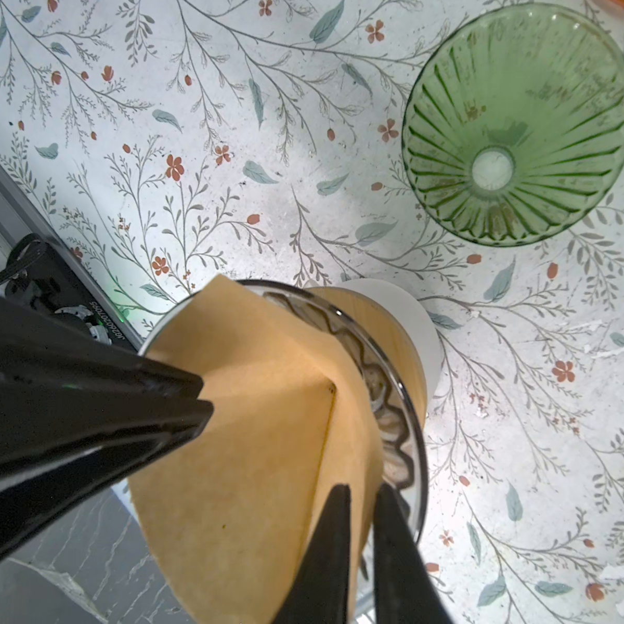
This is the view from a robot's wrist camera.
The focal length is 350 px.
(1) The gripper tips — how far from the brown paper coffee filter at pixel (229, 501)? Answer in centimetres. Just the number.
Solution: 6
